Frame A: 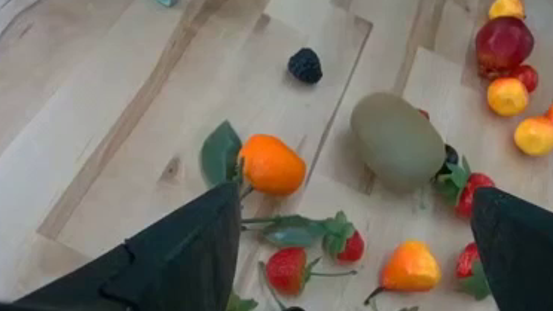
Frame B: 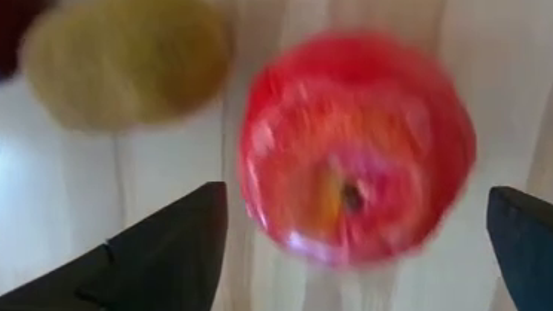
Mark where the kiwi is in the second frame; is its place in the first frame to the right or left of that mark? right
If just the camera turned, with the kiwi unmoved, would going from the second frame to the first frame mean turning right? no
